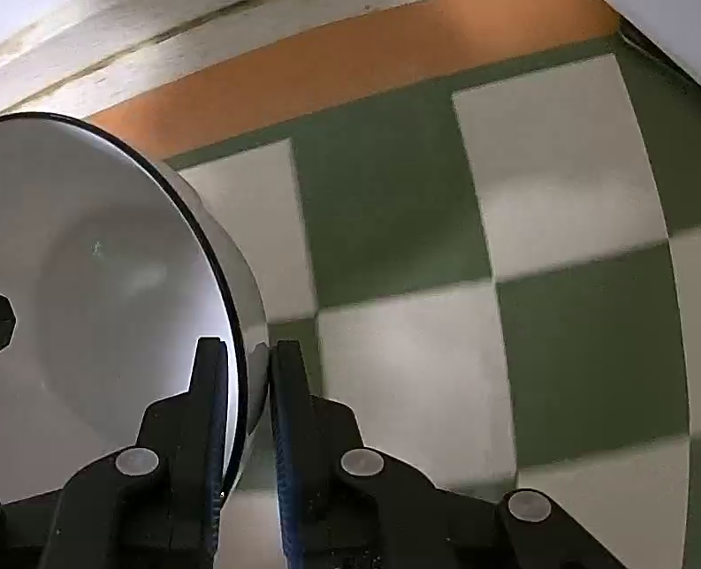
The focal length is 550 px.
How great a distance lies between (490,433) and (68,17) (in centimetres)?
27.4

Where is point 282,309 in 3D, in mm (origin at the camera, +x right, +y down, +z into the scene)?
(-29, 11, 234)

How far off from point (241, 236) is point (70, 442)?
11.9 centimetres

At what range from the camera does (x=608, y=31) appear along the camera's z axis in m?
0.195

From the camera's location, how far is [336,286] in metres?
0.228

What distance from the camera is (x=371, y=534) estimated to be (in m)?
0.072

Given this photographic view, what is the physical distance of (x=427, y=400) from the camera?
218 mm

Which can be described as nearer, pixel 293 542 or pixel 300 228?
pixel 293 542

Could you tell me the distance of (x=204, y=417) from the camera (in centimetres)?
9.1

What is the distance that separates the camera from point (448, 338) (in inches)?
8.48

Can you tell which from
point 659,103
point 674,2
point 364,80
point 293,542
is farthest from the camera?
point 364,80

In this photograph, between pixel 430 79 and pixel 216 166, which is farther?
pixel 216 166

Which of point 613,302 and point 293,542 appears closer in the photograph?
point 293,542

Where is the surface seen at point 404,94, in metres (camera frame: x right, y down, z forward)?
(0.024, -0.079, 0.220)

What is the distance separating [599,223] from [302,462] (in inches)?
6.47

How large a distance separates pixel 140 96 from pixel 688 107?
0.262 m

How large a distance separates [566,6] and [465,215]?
0.102 metres

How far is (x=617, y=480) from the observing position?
195 millimetres

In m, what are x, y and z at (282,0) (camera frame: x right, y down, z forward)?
(-0.029, -0.135, 0.236)

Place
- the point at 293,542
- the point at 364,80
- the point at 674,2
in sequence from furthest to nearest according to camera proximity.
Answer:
1. the point at 364,80
2. the point at 674,2
3. the point at 293,542

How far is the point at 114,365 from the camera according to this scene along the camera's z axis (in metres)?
0.164

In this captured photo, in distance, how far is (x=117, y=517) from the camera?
6.4cm

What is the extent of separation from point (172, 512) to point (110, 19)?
9.64 inches
